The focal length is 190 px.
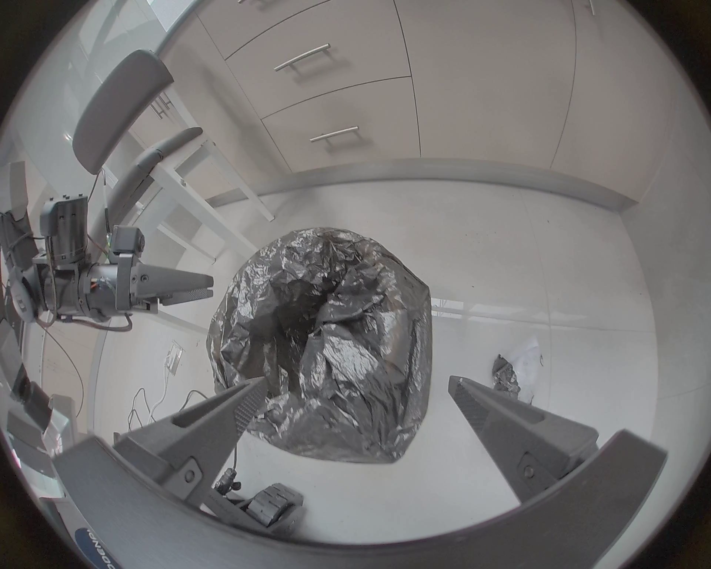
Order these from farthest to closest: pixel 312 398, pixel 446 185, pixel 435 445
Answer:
1. pixel 446 185
2. pixel 435 445
3. pixel 312 398

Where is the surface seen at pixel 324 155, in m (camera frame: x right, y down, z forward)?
(-0.096, -0.416, 0.541)

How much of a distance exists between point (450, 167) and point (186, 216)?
4.447ft

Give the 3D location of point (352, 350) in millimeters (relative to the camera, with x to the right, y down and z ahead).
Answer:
(-2, 54, 154)

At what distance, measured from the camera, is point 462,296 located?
38.5cm

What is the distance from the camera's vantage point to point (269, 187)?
2.632ft

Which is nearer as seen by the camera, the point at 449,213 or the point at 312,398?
the point at 312,398

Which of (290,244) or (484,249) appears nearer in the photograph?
(290,244)

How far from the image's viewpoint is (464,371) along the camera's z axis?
0.322 meters

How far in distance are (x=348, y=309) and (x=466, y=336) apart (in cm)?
29.4

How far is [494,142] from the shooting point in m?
0.347

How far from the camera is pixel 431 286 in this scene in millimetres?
417

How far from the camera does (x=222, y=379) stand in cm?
15.6

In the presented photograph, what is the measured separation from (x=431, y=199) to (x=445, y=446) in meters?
0.623

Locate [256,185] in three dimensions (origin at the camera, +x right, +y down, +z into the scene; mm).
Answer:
(-475, -482, 798)

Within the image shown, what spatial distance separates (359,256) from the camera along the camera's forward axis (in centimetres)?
20.6

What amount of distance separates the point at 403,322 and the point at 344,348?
0.054 meters

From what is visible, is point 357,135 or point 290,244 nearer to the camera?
point 290,244

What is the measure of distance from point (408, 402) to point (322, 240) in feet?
0.614

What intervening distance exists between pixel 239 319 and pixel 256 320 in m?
0.019

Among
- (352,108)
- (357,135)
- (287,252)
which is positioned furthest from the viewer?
(357,135)

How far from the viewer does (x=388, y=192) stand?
59.6 centimetres

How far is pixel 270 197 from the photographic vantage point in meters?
0.822
